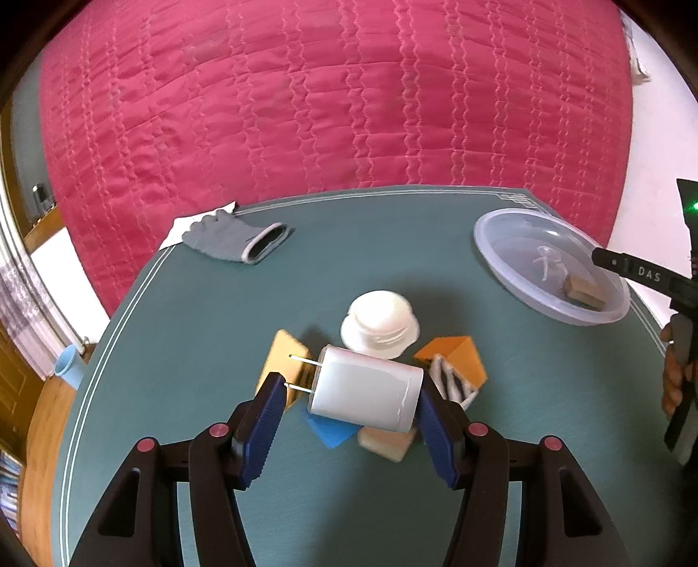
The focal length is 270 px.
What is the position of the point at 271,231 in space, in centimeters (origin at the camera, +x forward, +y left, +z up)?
(33.1, 10.3, 9.7)

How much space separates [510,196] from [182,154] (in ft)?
2.173

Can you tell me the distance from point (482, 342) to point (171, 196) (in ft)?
1.947

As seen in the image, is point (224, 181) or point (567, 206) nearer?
point (224, 181)

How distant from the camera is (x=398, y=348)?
0.210 m

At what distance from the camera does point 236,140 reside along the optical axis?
1.295 feet

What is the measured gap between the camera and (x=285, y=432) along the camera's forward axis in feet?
0.553

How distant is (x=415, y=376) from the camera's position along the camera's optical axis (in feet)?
0.331

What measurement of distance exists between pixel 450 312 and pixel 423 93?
417 mm

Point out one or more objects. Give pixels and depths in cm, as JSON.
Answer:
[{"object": "charger", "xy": [367, 395], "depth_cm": 9.9}]

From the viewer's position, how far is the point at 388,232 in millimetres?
350

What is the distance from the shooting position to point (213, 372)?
207mm

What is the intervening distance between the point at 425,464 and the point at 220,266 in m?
0.324

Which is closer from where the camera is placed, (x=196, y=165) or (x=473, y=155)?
(x=196, y=165)

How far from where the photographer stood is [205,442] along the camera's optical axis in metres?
0.063

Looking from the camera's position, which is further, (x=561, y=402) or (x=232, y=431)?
(x=561, y=402)

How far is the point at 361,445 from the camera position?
158 mm

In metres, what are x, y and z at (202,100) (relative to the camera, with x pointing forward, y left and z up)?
(0.329, 0.272, 0.379)
